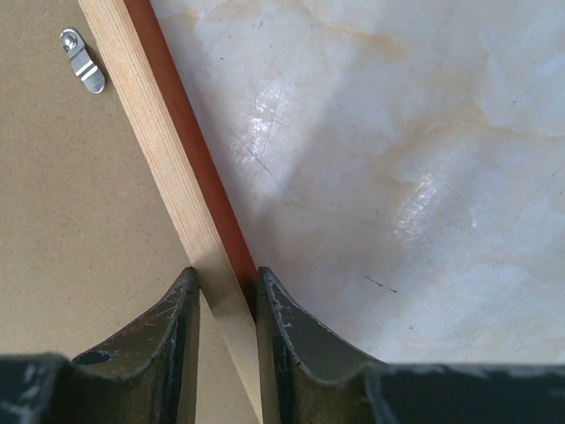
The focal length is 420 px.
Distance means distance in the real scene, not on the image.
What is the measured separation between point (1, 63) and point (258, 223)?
0.109 m

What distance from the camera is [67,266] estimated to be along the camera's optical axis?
0.521ft

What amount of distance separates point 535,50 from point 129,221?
0.137 meters

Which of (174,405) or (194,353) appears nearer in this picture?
(174,405)

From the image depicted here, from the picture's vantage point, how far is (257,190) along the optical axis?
5.69 inches

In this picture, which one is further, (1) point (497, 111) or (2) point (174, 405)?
(1) point (497, 111)

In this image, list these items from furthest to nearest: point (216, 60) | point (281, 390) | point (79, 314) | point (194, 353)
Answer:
point (79, 314) → point (216, 60) → point (194, 353) → point (281, 390)

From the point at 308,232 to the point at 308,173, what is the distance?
0.021 metres

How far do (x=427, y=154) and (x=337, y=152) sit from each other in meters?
0.027

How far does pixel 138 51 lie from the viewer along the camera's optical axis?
12.2 cm

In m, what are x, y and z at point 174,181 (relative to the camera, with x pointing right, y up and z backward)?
(-0.035, 0.010, -0.129)

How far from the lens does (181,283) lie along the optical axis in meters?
0.118

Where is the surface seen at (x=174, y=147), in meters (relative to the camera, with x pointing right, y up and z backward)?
(-0.034, 0.020, -0.127)

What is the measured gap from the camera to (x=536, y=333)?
0.143m

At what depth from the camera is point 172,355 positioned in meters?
0.079

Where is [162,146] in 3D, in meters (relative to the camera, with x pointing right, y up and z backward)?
(-0.038, 0.020, -0.127)

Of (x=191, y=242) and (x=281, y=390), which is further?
(x=191, y=242)

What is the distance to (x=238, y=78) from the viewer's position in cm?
13.5

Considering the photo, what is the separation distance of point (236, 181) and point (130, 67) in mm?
50

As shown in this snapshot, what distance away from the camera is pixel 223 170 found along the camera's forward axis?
0.145m

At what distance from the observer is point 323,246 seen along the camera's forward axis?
14.6cm

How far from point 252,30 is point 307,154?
0.140ft

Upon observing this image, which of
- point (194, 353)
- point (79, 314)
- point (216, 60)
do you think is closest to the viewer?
point (194, 353)
